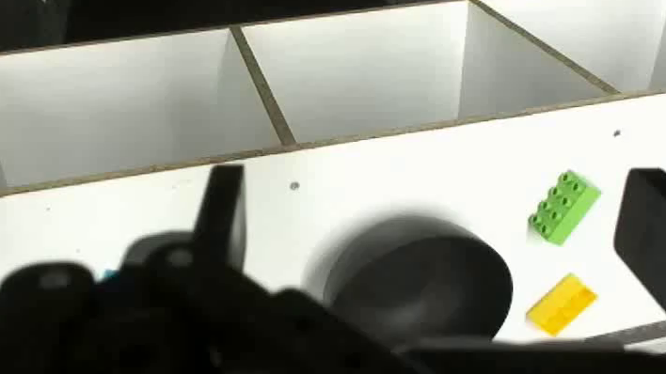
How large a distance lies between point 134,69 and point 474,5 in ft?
1.432

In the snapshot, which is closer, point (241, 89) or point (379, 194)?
point (379, 194)

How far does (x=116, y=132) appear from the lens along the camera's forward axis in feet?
2.750

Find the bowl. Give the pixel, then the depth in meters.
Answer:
(451,287), 0.638 meters

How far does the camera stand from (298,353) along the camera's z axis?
0.282ft

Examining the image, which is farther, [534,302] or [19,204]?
[534,302]

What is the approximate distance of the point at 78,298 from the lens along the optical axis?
0.102m

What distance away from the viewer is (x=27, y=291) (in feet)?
0.334

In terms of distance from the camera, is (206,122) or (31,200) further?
(206,122)

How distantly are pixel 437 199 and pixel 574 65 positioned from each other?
225 millimetres

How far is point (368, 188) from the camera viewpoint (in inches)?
24.17

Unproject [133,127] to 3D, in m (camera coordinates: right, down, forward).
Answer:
(-0.248, -0.074, 0.841)

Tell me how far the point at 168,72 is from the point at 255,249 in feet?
1.032

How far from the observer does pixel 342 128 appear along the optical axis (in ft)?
3.029

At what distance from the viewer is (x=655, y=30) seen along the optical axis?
101.3 cm

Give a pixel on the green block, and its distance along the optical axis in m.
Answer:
[564, 208], 0.685 m

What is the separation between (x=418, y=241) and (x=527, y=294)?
8.32 inches

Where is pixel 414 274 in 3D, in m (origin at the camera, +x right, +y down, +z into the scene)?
(0.072, 0.078, 0.623)

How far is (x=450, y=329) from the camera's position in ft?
2.168
